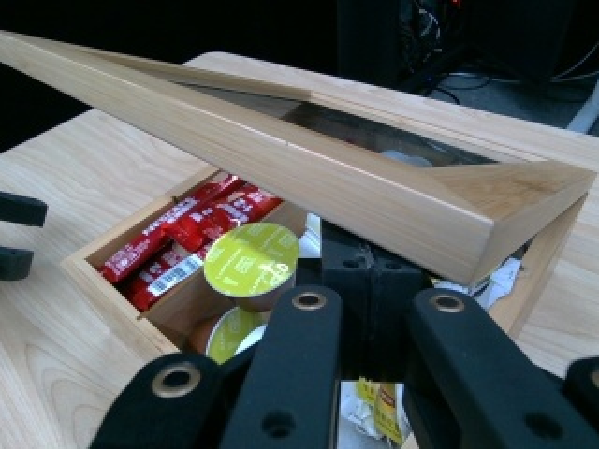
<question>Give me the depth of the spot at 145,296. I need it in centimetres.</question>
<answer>22.5</answer>
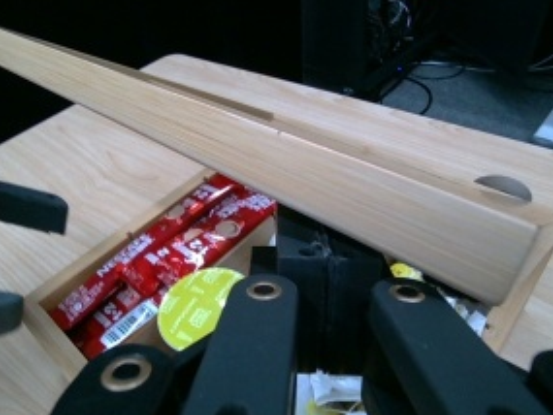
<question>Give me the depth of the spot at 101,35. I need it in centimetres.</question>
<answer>99.3</answer>
